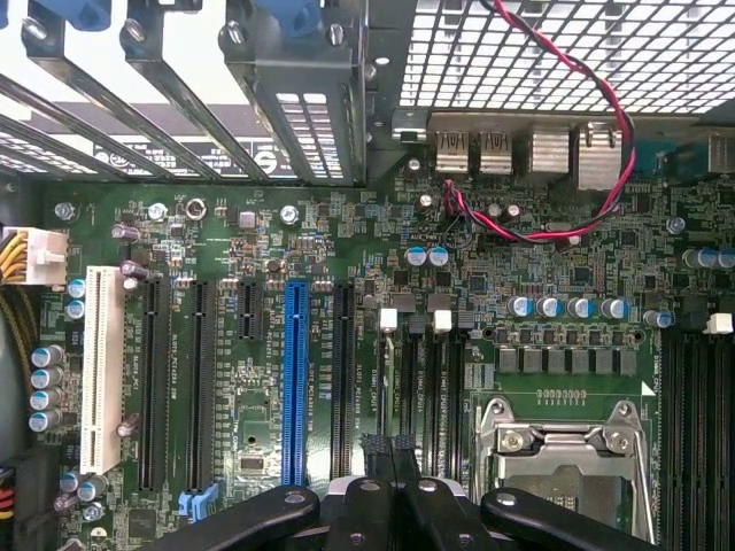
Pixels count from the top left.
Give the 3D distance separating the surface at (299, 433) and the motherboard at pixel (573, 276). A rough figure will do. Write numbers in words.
One hundred thirty-nine millimetres.
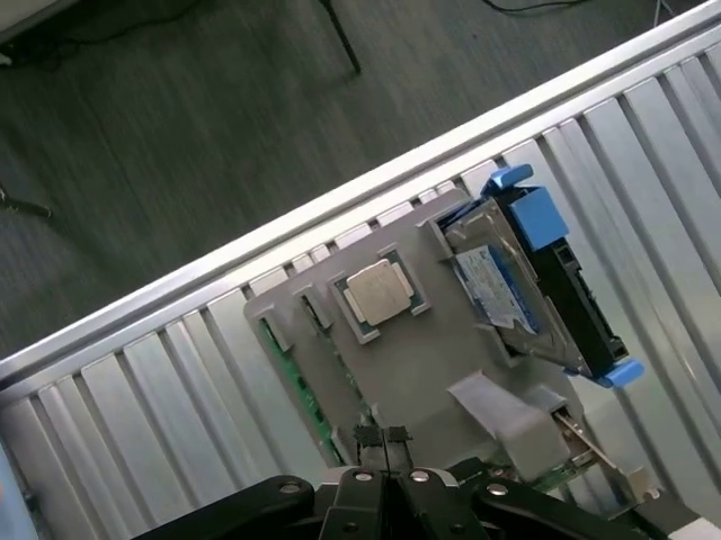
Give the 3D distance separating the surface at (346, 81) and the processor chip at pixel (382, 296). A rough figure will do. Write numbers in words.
One thousand sixty-two millimetres.
